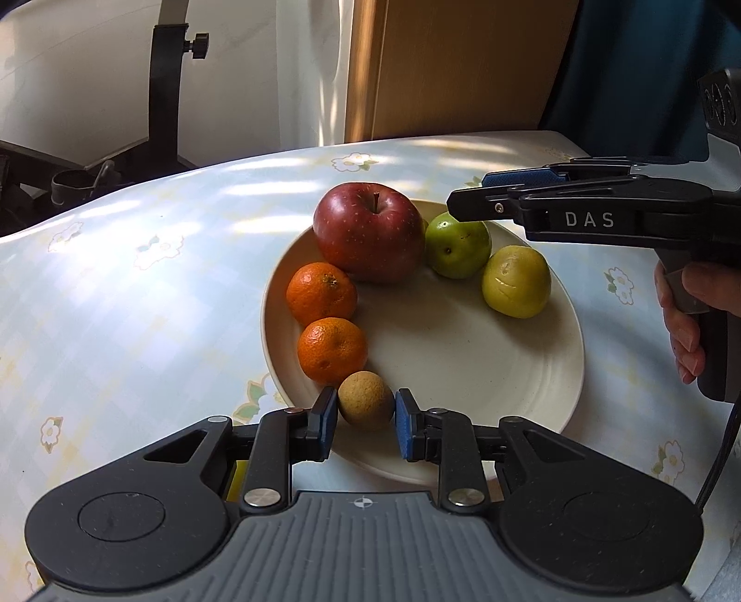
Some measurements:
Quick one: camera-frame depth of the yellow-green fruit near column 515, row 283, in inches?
7.4
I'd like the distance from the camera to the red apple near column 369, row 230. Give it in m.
0.181
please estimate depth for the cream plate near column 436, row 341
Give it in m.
0.207
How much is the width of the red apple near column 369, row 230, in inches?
2.5
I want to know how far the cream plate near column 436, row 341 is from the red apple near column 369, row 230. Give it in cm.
7.8
